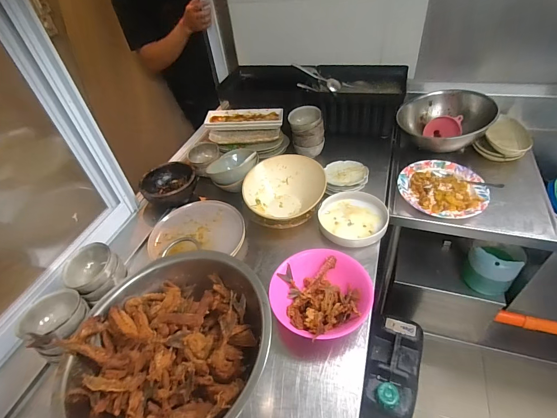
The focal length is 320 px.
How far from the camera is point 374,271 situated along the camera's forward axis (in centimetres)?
78.6

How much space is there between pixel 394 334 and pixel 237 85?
3.532 ft

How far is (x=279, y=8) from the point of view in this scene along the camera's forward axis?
45.79 inches

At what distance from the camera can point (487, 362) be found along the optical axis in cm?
128.5

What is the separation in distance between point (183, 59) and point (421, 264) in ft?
4.955

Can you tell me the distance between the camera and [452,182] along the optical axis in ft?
3.083

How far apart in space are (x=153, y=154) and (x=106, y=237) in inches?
36.89

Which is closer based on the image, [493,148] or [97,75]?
[493,148]

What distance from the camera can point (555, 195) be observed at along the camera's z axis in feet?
3.581

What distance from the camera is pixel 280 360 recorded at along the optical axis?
0.647 meters

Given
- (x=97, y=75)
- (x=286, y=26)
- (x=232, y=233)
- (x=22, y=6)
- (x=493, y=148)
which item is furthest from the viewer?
(x=97, y=75)

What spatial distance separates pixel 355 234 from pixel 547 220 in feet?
1.693

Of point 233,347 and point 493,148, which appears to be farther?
point 493,148

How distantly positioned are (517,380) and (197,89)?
1.953 metres

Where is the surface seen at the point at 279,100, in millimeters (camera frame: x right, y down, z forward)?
(4, -403, 1180)

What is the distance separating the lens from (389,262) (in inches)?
42.83

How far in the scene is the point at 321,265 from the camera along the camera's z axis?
748mm

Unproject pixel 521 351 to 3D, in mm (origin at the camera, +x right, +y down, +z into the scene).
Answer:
(959, 562, 1256)

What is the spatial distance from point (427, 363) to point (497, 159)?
0.875m

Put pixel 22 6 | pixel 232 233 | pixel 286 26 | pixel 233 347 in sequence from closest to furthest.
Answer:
pixel 233 347
pixel 22 6
pixel 232 233
pixel 286 26

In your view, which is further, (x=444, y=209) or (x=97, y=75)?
(x=97, y=75)

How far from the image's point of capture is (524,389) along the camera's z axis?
4.002 feet

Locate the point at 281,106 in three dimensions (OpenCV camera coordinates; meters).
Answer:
(0.013, -0.383, 1.184)
